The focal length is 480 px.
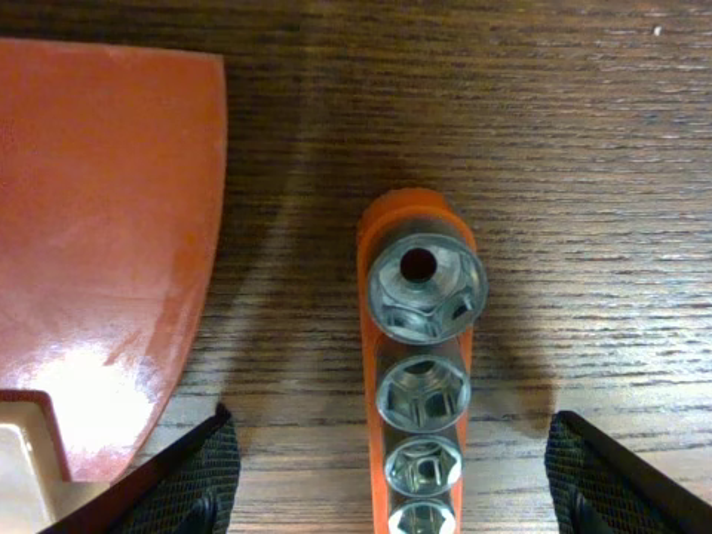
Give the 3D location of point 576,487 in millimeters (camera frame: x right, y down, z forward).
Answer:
(38, 38, 79)

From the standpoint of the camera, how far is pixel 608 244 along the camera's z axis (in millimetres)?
82

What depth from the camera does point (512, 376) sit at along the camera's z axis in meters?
0.093

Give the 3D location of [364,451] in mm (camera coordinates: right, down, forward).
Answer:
(2, 39, 102)

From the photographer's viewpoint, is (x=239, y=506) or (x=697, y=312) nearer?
(x=697, y=312)

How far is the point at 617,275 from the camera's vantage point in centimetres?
8.4

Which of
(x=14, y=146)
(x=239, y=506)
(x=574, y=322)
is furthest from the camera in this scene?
(x=239, y=506)

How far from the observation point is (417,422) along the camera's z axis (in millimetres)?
71

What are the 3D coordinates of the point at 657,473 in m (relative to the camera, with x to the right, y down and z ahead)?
(0.043, 0.029, 0.064)

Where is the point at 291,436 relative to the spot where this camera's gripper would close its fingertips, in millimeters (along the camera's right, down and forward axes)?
(-20, 1, 6)

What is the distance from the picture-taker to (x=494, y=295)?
87 mm

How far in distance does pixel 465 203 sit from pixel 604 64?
0.030m

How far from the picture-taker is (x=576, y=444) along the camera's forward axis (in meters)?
0.079

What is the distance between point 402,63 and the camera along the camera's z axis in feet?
0.238

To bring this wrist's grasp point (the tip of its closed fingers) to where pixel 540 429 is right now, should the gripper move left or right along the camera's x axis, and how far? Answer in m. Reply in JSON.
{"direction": "right", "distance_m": 0.032}

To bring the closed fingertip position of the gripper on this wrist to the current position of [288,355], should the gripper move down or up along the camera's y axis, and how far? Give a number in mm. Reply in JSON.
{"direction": "up", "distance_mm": 17}

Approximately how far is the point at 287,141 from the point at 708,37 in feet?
0.221

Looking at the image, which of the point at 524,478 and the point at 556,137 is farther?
the point at 524,478

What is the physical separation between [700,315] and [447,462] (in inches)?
2.24

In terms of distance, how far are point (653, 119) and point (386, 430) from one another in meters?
0.066

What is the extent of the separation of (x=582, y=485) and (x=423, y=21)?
3.05 inches

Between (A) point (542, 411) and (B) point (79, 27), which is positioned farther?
(A) point (542, 411)

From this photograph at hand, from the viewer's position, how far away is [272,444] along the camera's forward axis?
0.333ft

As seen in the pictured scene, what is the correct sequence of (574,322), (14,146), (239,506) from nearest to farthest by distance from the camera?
(14,146), (574,322), (239,506)

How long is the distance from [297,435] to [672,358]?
77 millimetres

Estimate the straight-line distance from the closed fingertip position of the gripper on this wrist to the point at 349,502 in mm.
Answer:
24

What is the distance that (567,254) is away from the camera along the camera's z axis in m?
0.083
